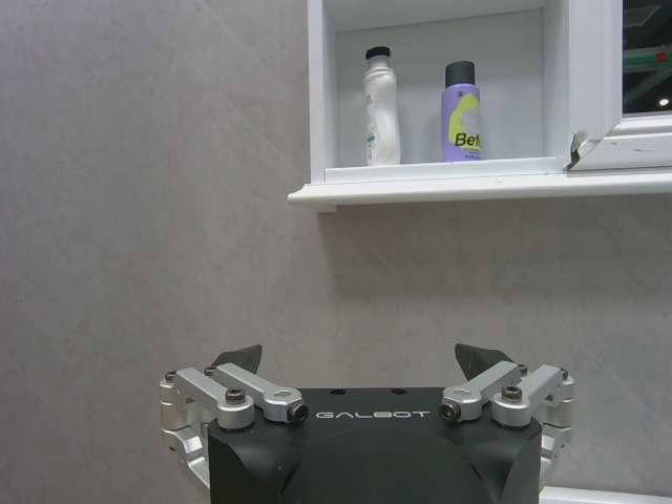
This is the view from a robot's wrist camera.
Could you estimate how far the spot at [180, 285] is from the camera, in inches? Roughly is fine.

25 in

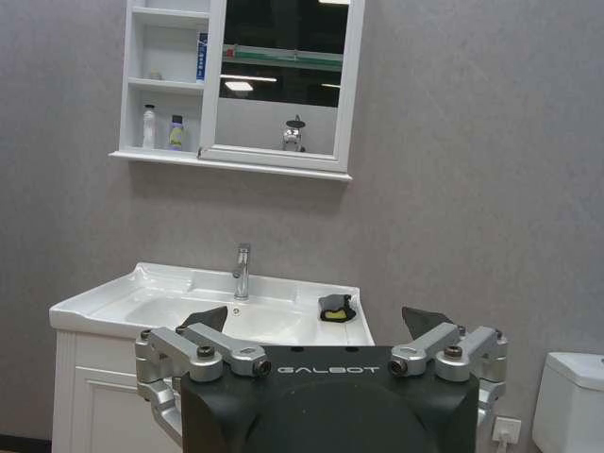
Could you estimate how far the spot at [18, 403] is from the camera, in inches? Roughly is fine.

56 in

